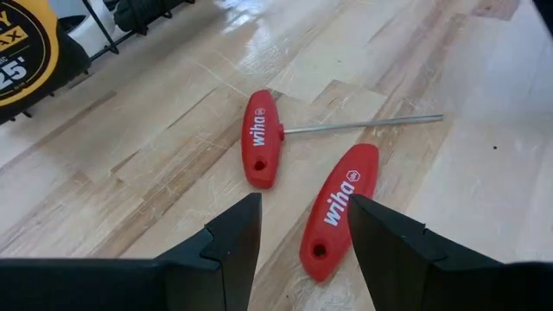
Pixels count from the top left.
pointing at the yellow tape measure at (22,60): required horizontal and vertical move
(Unit: inches) Return JSON. Use signs: + is right and down. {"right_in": -5.7, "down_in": -2.1}
The yellow tape measure at (22,60): still ahead of the fingertips after they advance 1.2 in in the direction they face? Return JSON. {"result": true}
